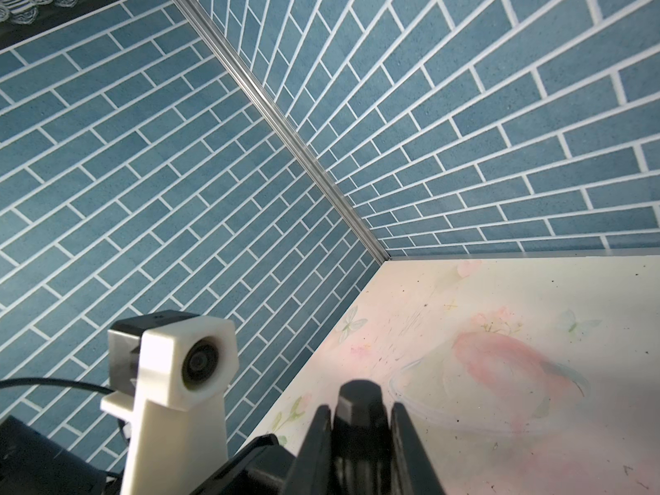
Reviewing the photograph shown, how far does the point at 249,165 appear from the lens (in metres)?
0.75

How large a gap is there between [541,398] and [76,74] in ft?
3.16

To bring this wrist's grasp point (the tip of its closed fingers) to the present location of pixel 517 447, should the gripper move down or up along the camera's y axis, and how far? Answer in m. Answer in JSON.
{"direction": "down", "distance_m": 0.144}

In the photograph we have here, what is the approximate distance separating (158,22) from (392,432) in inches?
36.03

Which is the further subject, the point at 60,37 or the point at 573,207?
the point at 60,37

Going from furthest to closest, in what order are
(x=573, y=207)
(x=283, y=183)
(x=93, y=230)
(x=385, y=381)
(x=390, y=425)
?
(x=283, y=183), (x=93, y=230), (x=385, y=381), (x=573, y=207), (x=390, y=425)

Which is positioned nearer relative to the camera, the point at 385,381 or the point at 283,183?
the point at 385,381

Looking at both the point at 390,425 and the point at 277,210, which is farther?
the point at 277,210

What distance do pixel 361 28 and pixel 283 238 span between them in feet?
1.58

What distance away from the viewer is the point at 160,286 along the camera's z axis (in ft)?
2.17

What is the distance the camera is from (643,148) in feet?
0.91

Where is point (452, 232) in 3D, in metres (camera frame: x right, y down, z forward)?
(0.272, -0.030, 0.588)

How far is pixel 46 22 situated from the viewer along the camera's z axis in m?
0.61

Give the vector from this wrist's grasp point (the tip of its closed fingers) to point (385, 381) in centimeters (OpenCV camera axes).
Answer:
(9.2, 16.8, 38.5)

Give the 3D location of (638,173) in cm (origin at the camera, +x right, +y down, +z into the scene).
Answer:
(36.0, -8.2, 29.2)

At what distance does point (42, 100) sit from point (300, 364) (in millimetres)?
763

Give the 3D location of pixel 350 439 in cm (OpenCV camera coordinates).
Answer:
(0.6, 5.3, 8.0)

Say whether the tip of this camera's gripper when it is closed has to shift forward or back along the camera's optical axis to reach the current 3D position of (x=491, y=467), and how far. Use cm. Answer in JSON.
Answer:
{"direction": "forward", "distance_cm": 17.9}

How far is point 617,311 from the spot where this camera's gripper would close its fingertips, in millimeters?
383

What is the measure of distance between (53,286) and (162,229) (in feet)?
0.68

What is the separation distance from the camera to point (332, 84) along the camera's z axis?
55.8 centimetres

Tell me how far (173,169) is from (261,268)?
0.960 ft

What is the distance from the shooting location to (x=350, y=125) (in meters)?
0.60

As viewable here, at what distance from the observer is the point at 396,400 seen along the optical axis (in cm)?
42.9

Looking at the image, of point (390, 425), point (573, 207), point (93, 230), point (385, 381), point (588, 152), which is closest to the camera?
point (390, 425)

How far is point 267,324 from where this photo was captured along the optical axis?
745mm

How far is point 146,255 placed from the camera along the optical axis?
65.8 centimetres
